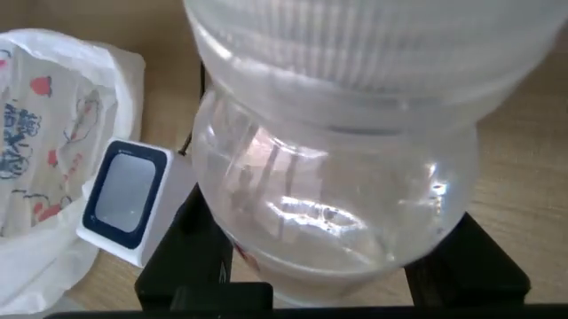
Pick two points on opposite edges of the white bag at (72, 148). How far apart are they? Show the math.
Real span ≈ 29.6 cm
Opposite edges: (72, 37), (72, 285)
Span in the image = 285 - 37 = 248 px
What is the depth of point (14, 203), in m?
0.381
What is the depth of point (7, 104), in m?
0.382
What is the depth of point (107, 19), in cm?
54.1
